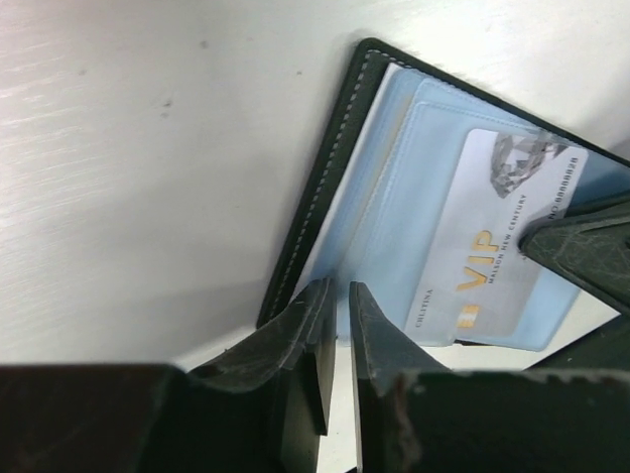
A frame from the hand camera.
depth diff the VIP card seen at (x=496, y=235) - the spot at pixel (x=324, y=168): 1 in
camera range to the spot at pixel (x=253, y=209): 5 in
the spot at pixel (x=157, y=82) z distance from camera: 4 in
d(the spot at pixel (x=253, y=209), the VIP card seen at (x=496, y=235)): 4 in
